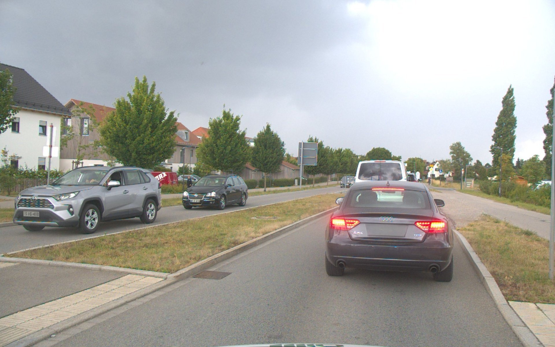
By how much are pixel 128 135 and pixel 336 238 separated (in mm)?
22106

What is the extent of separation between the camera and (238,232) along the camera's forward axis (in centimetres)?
1118

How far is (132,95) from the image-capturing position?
27419 millimetres

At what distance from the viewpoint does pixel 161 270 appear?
6.92 m

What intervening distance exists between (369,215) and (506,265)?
2874 millimetres

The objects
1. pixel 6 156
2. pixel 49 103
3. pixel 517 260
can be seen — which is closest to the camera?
pixel 517 260

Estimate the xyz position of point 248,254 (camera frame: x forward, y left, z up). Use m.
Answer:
(8.97, 0.64, -1.54)

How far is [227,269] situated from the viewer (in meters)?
7.61

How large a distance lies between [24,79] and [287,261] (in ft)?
136

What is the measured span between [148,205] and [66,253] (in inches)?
223

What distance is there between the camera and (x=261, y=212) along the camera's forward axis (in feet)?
57.5

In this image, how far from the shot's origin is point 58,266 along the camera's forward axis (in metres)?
7.30

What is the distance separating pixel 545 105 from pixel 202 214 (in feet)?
232

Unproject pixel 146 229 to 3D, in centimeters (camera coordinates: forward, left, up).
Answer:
(1154, 336, -139)

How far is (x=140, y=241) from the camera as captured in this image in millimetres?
9521

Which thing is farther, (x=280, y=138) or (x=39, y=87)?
(x=280, y=138)

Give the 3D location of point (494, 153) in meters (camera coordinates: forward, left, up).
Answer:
(73.05, -33.25, 2.48)

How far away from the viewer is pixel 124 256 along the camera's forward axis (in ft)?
26.2

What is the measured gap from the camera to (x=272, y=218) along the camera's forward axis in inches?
604

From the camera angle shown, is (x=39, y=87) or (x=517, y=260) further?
(x=39, y=87)

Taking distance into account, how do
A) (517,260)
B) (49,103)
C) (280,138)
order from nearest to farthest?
(517,260), (49,103), (280,138)

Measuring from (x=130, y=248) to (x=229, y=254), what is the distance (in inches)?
77.7

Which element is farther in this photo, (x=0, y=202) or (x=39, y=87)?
(x=39, y=87)
